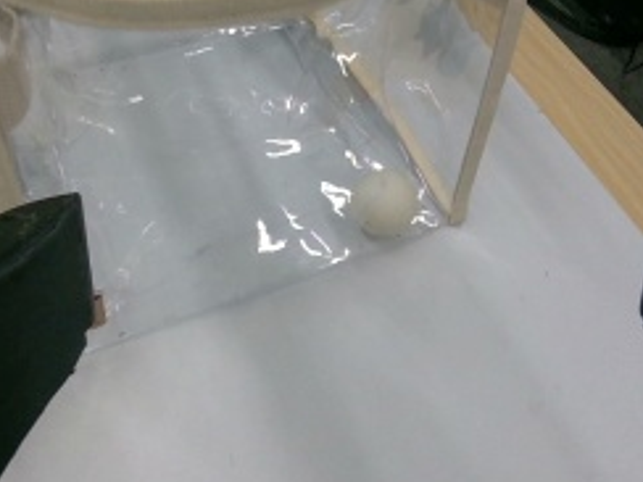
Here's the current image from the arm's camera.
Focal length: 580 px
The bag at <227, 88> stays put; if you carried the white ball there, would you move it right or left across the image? Left
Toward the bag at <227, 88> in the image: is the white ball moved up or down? Up
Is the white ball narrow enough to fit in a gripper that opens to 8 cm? Yes
